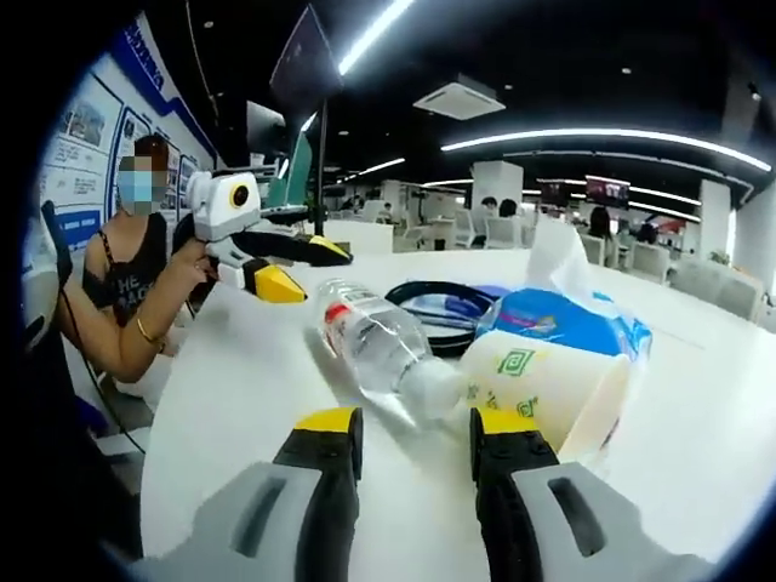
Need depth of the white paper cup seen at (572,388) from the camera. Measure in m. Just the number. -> 0.086
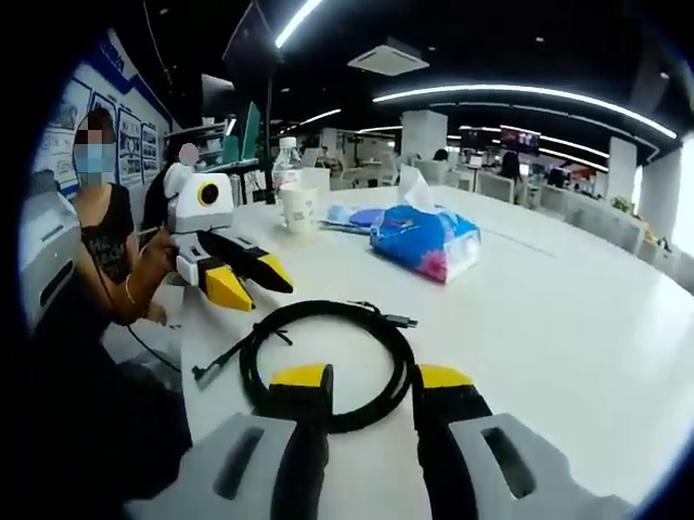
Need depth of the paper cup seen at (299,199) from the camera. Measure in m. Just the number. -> 0.365
